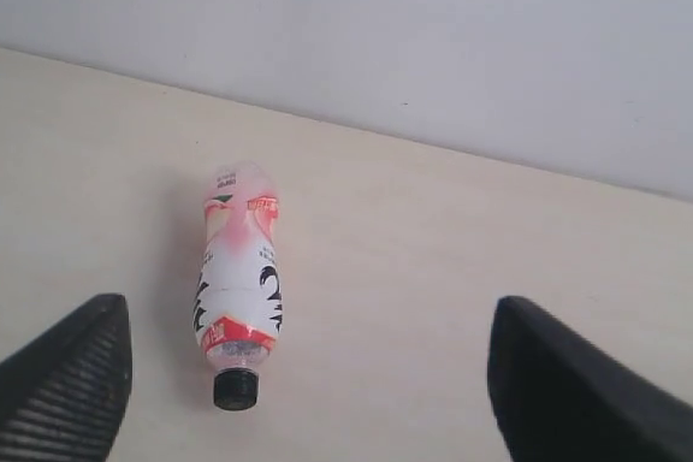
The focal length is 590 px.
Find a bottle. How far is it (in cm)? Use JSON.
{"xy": [241, 282], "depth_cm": 44.2}
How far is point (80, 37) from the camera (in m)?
0.69
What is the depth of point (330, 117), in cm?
66.4
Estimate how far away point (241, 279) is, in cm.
44.4
